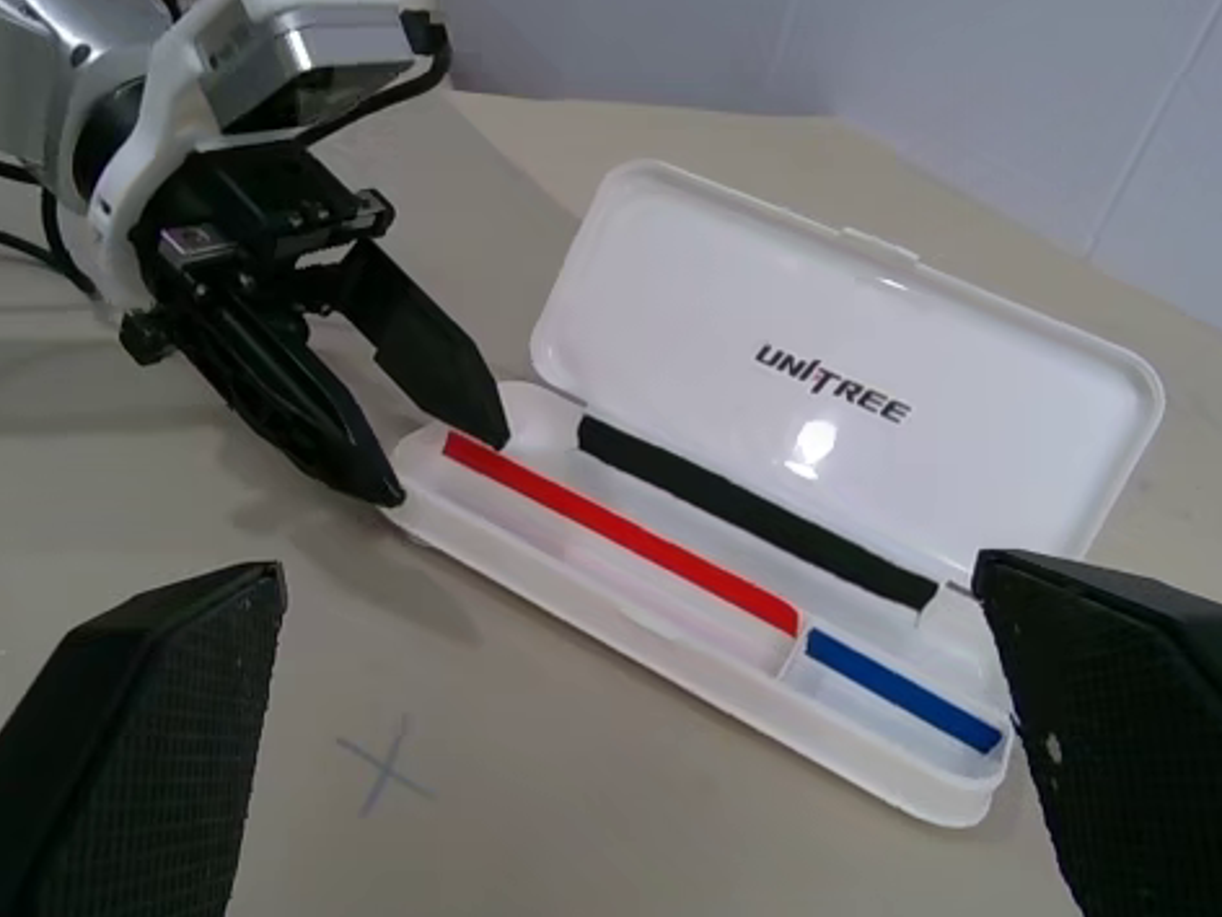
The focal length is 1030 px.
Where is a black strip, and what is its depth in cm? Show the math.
Pixel: (607, 444)
Endpoints: (580, 430), (927, 600)
Size in pixels = sqrt((927 - 580)^2 + (600 - 430)^2) = 386 px
Physical size ≈ 12.6 cm
Distance from the camera = focal length * physical size / size in pixels = 1030 * 12.6 / 386 = 33.6 cm
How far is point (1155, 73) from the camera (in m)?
0.701
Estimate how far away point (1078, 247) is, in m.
0.766
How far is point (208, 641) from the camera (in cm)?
8.3
